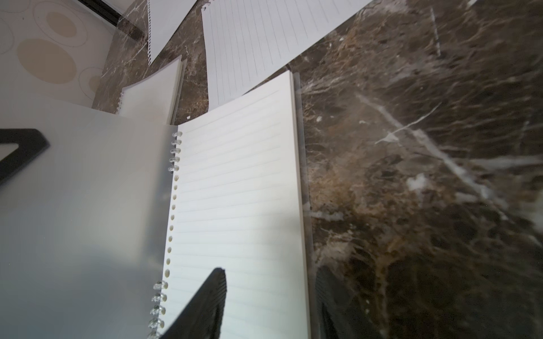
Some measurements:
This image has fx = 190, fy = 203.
> in gripper-cam coordinates, is the notebook seen at (150, 99) an up move or a down move?
The answer is up.
> Sideways distance, fingertips to the lined page seen at (236, 206)?
It's 29 millimetres left.
> left or right to line up w/ the notebook seen at (150, 99)?
I'm going with left.
